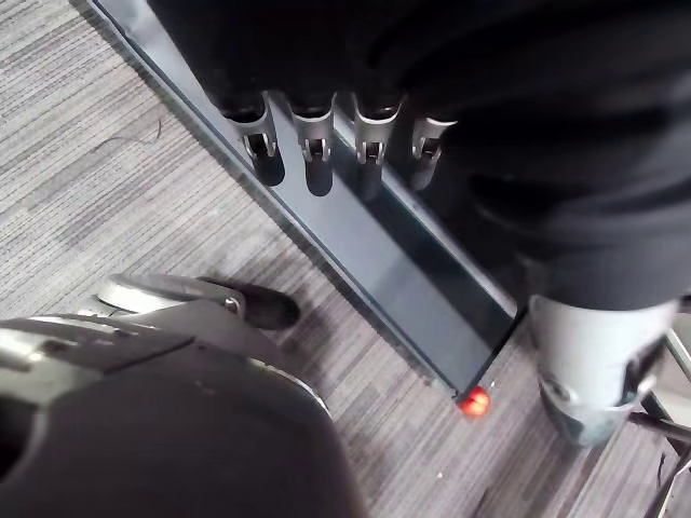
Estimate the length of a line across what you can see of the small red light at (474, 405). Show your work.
Actual size ≈ 5.8 cm
Opposite edges: (466, 414), (486, 392)
Size in pixels = sqrt((486 - 466)^2 + (414 - 392)^2) = 30 px
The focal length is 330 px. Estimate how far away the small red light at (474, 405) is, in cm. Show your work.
Depth = focal length * actual size / size in pixels = 330 * 5.8 / 30 = 63.8 cm
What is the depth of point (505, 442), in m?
0.72
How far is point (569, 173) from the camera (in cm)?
6.0
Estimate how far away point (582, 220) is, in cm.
6.6
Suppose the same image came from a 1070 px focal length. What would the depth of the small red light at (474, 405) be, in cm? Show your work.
Depth = focal length * actual size / size in pixels = 1070 * 5.8 / 30 = 206.9 cm
